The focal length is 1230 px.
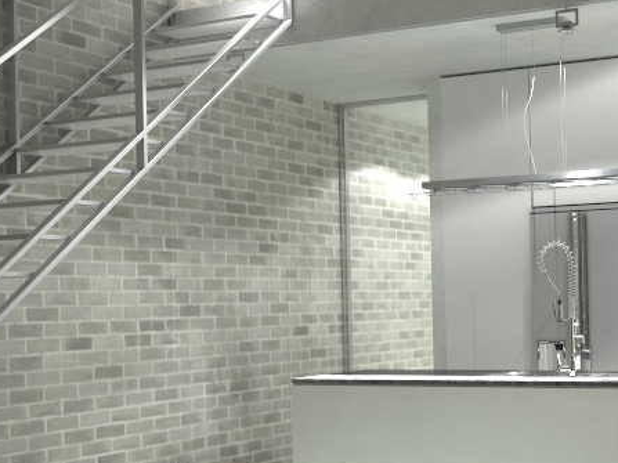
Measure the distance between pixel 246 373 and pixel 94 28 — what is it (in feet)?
8.56

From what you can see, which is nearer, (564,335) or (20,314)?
(20,314)

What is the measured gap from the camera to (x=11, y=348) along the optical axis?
6687 mm

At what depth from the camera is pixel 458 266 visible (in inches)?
337

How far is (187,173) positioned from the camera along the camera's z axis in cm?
811

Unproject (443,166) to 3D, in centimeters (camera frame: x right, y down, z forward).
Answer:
(95, -46, 865)

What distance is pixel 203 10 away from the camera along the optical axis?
7913 millimetres

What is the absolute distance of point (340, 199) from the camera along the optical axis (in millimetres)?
9821

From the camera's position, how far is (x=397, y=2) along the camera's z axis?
7195 mm

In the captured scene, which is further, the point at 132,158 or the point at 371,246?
the point at 371,246

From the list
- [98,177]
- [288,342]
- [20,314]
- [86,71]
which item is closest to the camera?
[98,177]

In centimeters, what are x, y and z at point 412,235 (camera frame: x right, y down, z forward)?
(80, 3, 947)

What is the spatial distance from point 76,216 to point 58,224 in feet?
0.52

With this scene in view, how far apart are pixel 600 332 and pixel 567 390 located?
1923mm

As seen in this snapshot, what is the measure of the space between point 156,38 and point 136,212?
114cm

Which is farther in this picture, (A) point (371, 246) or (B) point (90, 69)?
(A) point (371, 246)

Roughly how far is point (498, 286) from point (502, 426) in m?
2.19

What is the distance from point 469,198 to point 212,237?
180 cm

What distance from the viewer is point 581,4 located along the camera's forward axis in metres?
6.65

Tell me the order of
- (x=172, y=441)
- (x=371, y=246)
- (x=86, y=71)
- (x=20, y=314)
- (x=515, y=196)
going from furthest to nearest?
1. (x=371, y=246)
2. (x=515, y=196)
3. (x=172, y=441)
4. (x=86, y=71)
5. (x=20, y=314)

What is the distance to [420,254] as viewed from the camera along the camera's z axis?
9.43 meters

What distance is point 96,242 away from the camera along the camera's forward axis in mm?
7313

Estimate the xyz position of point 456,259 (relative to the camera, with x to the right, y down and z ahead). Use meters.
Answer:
(1.04, 0.19, 8.56)
